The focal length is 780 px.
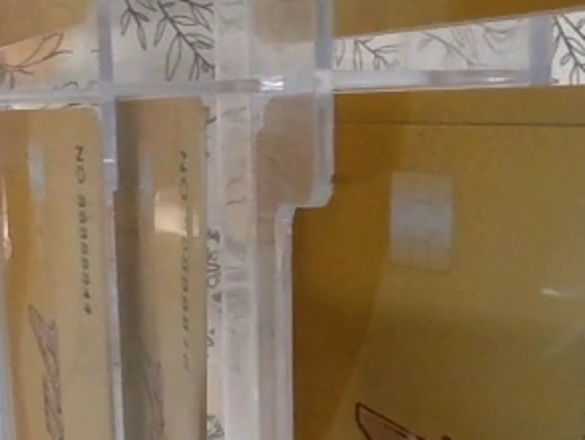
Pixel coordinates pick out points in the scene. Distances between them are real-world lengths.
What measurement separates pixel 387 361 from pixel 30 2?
0.236 feet

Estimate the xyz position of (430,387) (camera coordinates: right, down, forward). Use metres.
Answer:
(0.015, 0.018, 0.086)

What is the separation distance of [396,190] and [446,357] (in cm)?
1.8

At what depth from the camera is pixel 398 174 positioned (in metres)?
0.086

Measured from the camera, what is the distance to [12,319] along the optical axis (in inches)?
5.40

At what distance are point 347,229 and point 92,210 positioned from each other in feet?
0.119

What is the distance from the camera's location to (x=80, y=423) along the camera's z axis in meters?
0.118

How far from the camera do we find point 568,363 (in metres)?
0.076

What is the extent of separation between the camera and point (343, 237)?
93mm

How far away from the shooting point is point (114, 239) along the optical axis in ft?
0.338

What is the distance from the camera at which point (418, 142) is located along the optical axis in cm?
8.4

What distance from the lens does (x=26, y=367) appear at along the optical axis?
134 millimetres

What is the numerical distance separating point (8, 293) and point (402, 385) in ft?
0.266

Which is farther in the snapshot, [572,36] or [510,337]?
[572,36]

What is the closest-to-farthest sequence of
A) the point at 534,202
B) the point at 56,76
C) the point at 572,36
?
1. the point at 534,202
2. the point at 56,76
3. the point at 572,36

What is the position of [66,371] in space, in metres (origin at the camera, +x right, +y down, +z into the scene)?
(-0.036, 0.024, 0.120)

